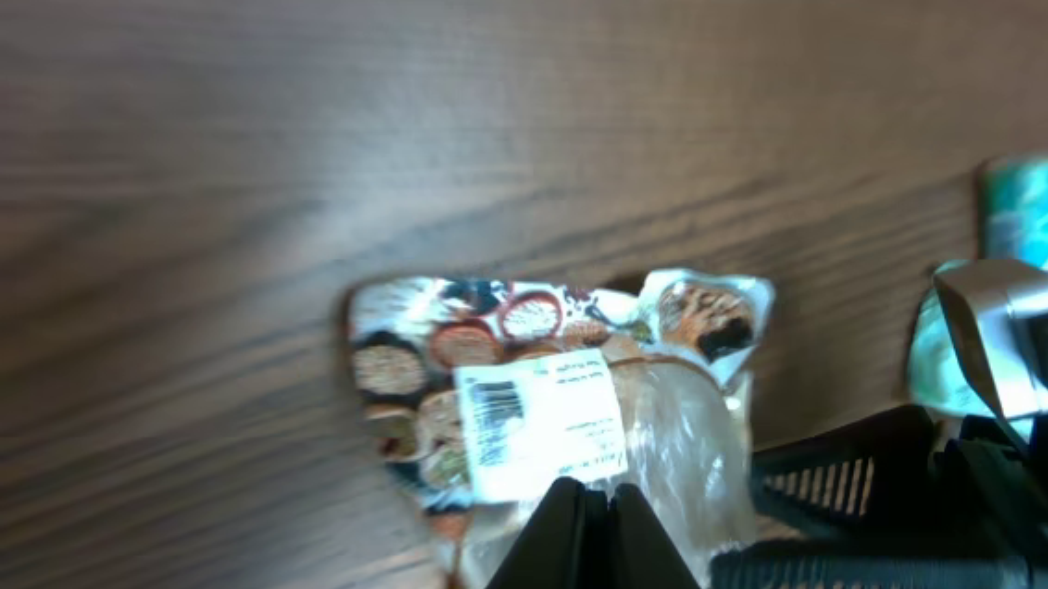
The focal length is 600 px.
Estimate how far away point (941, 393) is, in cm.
30.4
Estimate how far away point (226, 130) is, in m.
0.170
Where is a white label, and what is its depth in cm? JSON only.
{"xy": [541, 410], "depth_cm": 19.0}
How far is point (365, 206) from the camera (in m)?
0.188
